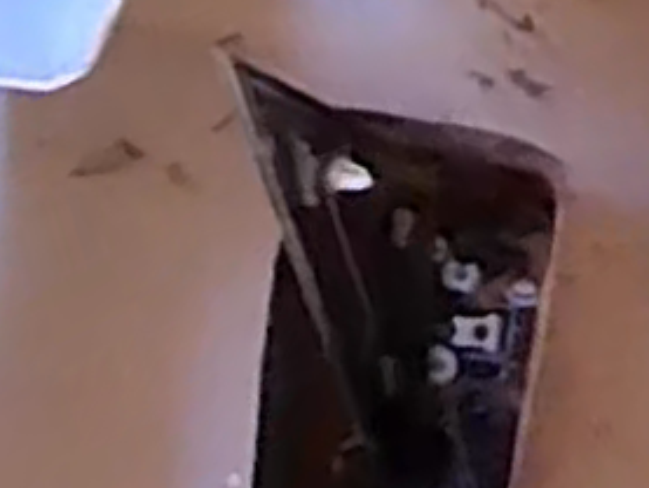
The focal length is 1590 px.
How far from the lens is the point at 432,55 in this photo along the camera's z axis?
77.8cm

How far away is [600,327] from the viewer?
747mm

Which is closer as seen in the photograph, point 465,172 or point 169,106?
point 465,172

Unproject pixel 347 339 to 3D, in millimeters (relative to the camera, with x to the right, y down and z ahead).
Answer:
(10, 38, 649)

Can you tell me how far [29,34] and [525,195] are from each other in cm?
22.4

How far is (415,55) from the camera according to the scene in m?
0.78

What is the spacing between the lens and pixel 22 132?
77.8cm

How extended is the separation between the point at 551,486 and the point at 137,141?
0.26m

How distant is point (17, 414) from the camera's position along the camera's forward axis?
83.3 centimetres

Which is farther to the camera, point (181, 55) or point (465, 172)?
point (181, 55)

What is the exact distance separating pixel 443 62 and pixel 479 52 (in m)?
0.02

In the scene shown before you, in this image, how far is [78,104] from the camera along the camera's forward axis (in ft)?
2.52

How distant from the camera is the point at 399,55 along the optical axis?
78.0cm

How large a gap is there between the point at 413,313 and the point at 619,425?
0.446ft

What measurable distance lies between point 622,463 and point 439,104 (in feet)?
0.63

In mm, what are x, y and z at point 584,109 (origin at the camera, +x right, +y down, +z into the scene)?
(123, -64, 748)

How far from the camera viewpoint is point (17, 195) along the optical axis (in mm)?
794

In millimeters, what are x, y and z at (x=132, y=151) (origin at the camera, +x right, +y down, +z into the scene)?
(-91, -45, 771)

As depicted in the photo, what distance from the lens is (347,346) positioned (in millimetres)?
651

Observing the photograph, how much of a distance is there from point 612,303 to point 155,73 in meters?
0.24
